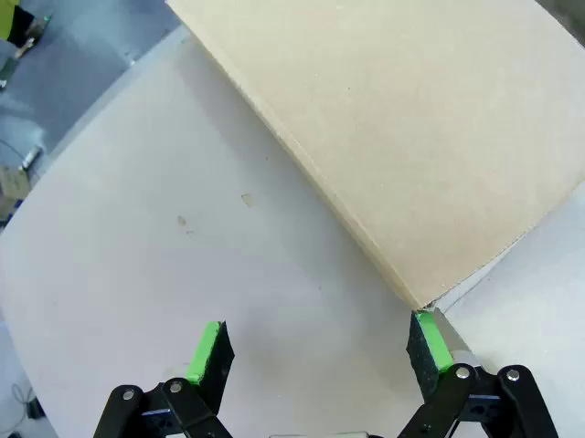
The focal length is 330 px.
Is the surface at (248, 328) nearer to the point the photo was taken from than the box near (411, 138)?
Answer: No
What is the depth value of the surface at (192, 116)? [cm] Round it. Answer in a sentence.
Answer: Measured from the camera, the surface at (192, 116) is 28 cm away.
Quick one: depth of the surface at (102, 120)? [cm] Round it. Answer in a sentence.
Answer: The camera is separated from the surface at (102, 120) by 30 cm.
